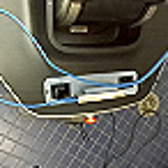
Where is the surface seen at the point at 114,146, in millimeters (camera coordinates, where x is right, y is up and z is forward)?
(140, -294, 972)

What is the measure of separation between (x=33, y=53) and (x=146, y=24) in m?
0.25

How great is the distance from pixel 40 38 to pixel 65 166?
653mm

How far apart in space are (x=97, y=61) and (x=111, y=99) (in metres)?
0.09

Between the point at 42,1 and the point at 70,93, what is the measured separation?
0.18m

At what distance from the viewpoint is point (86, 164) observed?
2.974ft

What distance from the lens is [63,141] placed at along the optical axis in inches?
32.64

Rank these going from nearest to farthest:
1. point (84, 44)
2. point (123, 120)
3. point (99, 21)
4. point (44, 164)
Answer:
point (99, 21) → point (84, 44) → point (44, 164) → point (123, 120)

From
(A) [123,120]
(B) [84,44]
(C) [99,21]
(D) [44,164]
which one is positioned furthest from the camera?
(A) [123,120]

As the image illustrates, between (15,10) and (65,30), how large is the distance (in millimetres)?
123

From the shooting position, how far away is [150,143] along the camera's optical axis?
42.81 inches

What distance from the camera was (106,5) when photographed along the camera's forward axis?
1.143 feet

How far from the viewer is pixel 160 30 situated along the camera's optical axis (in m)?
0.51

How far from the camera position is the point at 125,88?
477 millimetres

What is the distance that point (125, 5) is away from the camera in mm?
364

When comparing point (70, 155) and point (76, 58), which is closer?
point (76, 58)

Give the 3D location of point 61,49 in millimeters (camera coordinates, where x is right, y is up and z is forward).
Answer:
(-42, 62, 374)

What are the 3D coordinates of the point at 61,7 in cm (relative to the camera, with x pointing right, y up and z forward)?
(-3.7, 12.1, 33.6)

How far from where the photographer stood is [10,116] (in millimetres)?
702

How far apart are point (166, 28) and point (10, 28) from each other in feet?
1.18

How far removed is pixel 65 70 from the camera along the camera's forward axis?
0.41 m

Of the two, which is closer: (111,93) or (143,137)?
(111,93)

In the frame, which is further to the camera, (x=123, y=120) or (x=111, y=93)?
(x=123, y=120)
